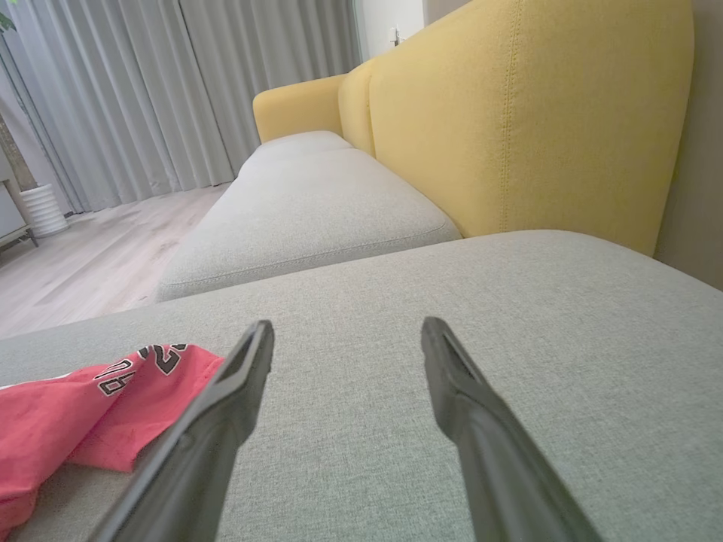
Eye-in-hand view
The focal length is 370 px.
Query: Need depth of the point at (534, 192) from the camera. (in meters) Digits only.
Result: 0.59
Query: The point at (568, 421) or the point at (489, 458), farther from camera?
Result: point at (568, 421)
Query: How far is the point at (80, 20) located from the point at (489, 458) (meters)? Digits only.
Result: 4.28
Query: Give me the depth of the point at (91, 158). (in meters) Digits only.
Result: 3.37
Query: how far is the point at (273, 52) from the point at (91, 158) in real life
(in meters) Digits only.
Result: 1.94
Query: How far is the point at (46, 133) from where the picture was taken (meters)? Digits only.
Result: 3.22
